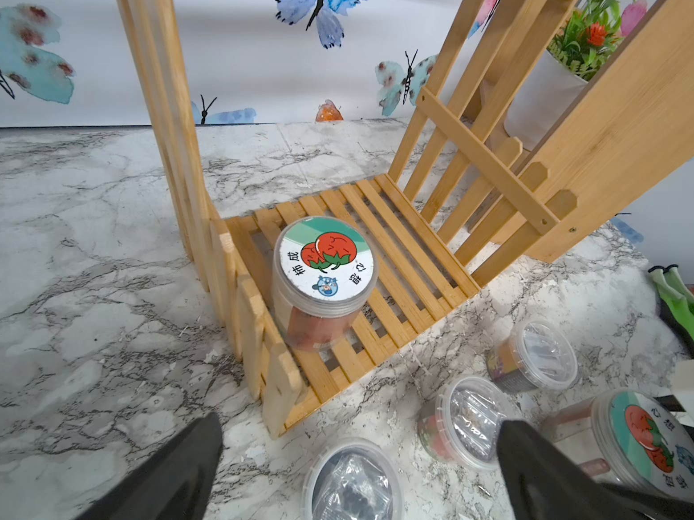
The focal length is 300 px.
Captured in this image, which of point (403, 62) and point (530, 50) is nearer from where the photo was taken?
point (530, 50)

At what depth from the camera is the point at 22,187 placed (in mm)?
318

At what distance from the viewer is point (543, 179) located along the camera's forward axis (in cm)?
27.8

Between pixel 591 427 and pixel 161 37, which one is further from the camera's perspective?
pixel 591 427

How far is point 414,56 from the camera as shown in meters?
0.527

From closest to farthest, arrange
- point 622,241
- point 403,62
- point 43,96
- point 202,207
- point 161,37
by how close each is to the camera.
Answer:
point 161,37, point 202,207, point 43,96, point 403,62, point 622,241

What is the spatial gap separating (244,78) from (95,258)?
288 millimetres

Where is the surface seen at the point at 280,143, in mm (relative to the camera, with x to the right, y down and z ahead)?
(-99, -163, 456)

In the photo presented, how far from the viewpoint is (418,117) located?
37.0 cm

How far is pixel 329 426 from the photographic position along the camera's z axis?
27.1 centimetres

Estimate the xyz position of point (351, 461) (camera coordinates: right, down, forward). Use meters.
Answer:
(0.003, 0.131, 0.206)

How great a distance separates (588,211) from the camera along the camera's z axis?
15.35 inches

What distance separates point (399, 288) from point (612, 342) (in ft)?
1.120

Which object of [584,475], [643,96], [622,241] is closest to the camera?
[584,475]

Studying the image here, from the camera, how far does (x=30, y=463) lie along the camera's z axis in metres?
0.213

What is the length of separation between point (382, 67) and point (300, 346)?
0.464 meters

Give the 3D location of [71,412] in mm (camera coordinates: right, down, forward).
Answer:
(-207, 107, 232)

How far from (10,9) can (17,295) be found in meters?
0.257

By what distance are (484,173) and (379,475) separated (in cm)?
28.5

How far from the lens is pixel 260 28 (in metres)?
0.396

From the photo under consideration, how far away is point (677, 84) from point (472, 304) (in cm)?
28.3

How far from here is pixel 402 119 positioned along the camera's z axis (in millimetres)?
591
